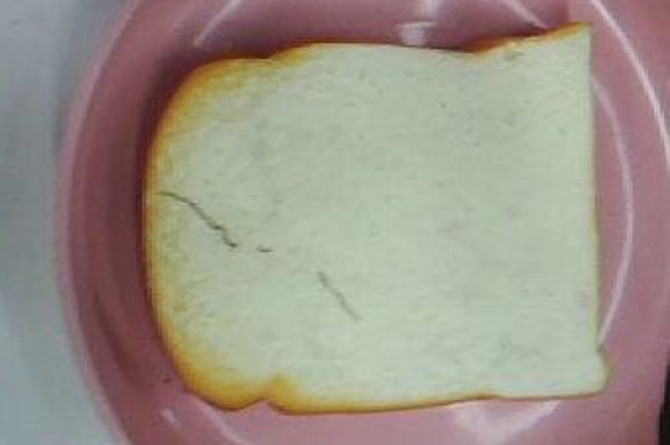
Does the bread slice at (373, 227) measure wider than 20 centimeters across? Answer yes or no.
no

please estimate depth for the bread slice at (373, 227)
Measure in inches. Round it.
around 10 inches

